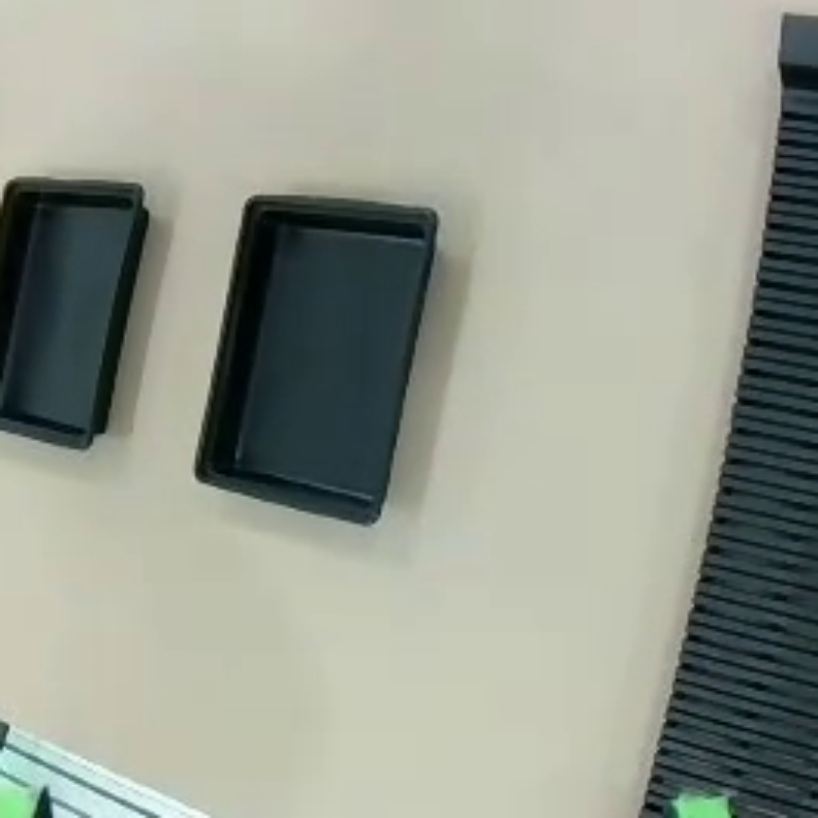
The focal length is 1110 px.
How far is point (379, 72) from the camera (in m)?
0.682
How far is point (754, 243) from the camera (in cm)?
56.7
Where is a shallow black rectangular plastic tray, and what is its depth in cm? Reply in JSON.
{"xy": [329, 274], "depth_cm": 69.5}
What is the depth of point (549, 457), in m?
0.625
